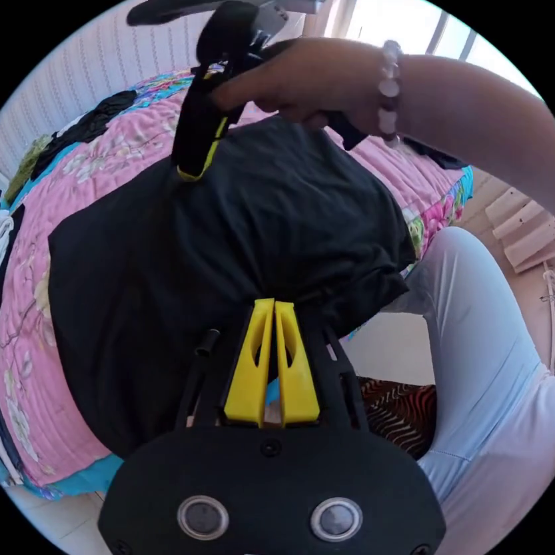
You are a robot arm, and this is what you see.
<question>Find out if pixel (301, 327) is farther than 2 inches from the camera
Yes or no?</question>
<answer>Yes.</answer>
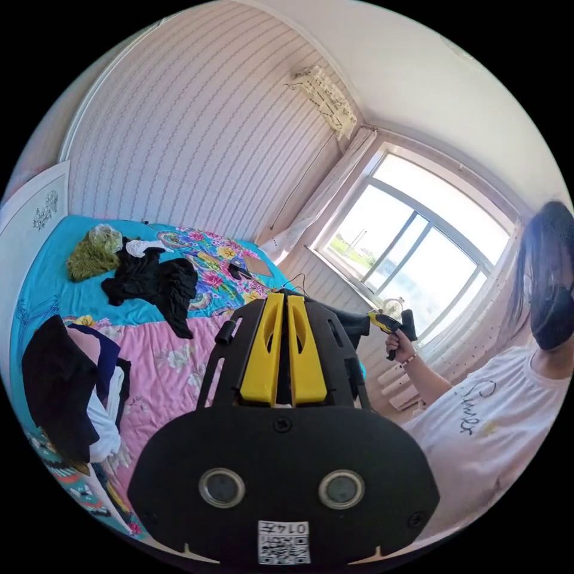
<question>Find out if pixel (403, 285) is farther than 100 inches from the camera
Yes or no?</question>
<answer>No.</answer>
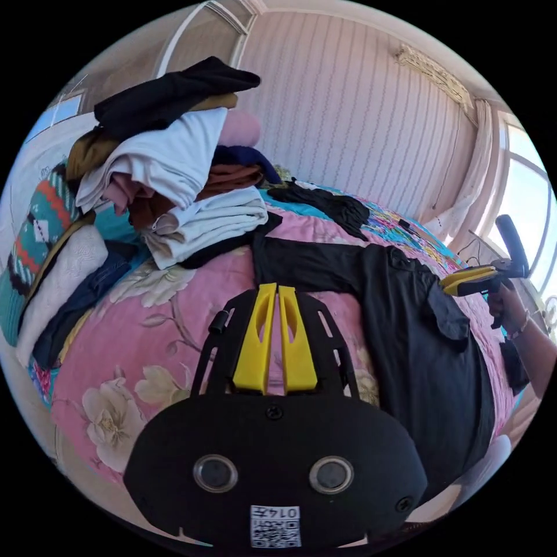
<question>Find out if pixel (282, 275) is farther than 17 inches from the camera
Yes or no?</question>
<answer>No.</answer>
